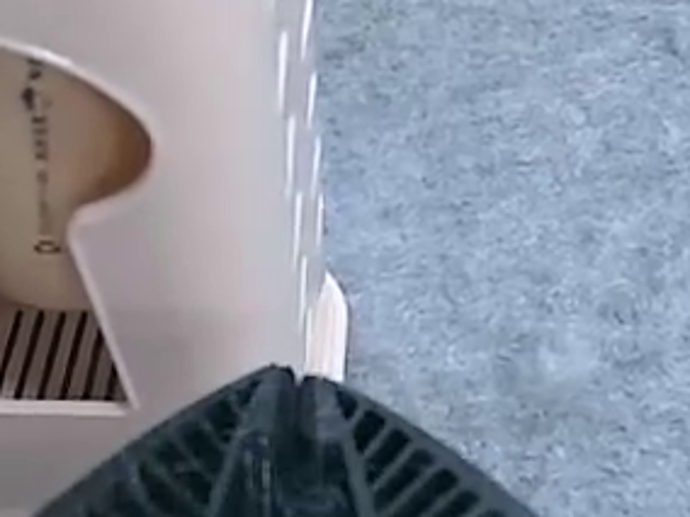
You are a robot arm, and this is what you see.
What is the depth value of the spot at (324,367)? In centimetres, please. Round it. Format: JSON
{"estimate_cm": 23}

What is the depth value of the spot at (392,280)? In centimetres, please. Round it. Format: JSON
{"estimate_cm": 25}

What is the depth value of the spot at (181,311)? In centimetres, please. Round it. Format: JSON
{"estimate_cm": 15}

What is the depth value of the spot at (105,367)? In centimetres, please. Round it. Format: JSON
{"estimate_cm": 17}

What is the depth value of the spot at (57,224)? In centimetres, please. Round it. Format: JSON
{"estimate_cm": 14}

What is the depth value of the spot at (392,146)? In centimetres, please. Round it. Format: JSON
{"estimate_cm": 27}

